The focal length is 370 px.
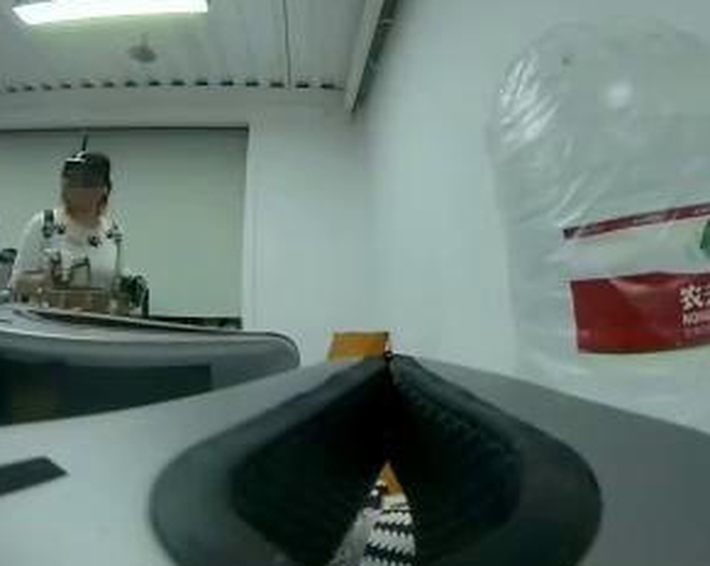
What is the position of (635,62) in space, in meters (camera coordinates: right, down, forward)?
(0.229, -0.166, 0.208)

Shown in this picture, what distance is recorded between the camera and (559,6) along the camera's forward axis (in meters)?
0.54

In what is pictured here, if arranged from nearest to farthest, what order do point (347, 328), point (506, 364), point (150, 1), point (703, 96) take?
point (703, 96) < point (506, 364) < point (150, 1) < point (347, 328)

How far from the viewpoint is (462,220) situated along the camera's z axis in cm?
120.0

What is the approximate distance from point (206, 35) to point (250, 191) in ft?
4.38

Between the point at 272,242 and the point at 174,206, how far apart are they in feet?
3.33

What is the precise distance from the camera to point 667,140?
20.1cm

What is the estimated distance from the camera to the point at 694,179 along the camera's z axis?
0.635 ft

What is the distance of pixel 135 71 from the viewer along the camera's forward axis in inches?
106.61

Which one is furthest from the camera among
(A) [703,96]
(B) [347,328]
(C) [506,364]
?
(B) [347,328]

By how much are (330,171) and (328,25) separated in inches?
49.82

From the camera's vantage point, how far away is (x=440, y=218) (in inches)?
55.19

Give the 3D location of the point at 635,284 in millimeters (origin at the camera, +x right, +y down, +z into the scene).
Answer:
(197, 12, 223)

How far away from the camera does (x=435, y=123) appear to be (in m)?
1.36

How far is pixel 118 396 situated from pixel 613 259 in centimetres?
28.9

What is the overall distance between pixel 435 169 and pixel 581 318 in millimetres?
1258

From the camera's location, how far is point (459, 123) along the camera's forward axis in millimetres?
1130

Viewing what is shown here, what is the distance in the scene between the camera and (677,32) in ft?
0.63

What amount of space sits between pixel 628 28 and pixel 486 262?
0.86 meters

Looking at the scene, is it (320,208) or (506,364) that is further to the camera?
(320,208)

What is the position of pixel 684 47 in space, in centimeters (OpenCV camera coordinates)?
(27.8, -17.9, 19.1)

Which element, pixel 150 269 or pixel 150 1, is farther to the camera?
pixel 150 269

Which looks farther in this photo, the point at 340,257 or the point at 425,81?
the point at 340,257
